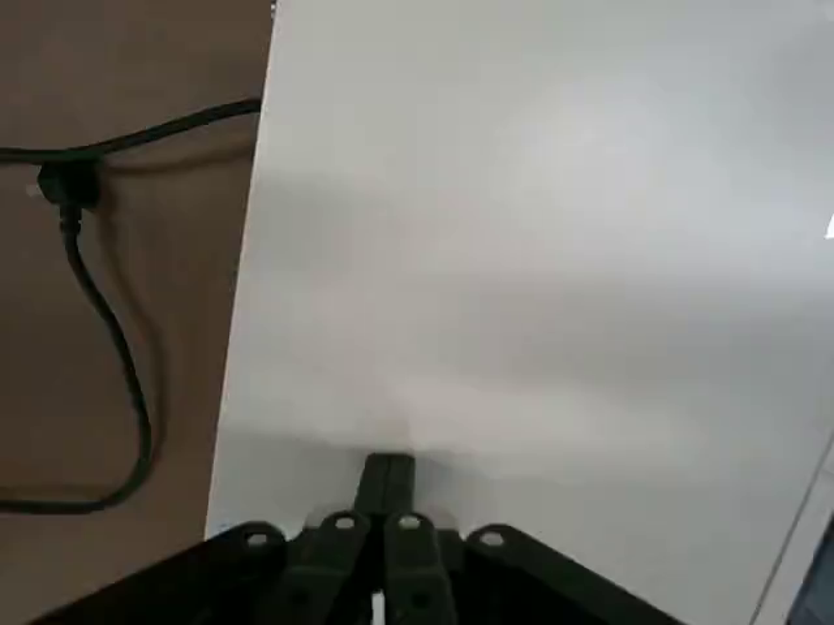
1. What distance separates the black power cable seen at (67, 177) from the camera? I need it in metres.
0.315m.
